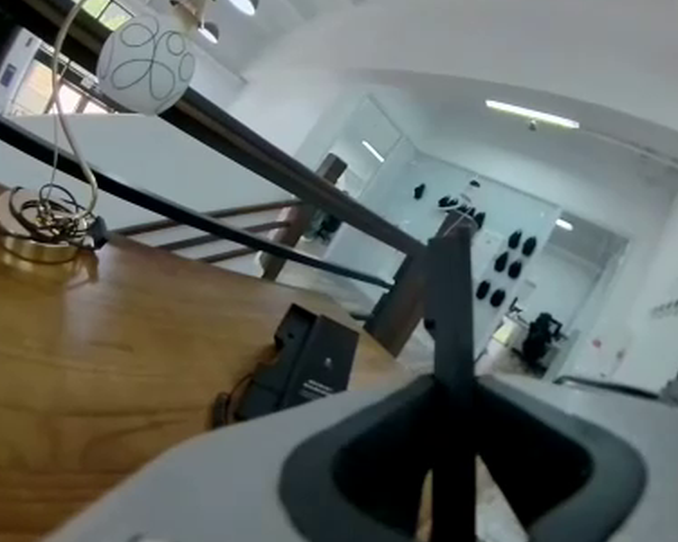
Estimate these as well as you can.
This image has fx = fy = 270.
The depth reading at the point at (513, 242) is 2.86 meters.
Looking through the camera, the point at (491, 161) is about 3.18 meters away.
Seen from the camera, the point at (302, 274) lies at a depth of 3.59 meters.
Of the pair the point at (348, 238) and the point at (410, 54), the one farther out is the point at (348, 238).
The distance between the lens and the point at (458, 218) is 1.34 meters.
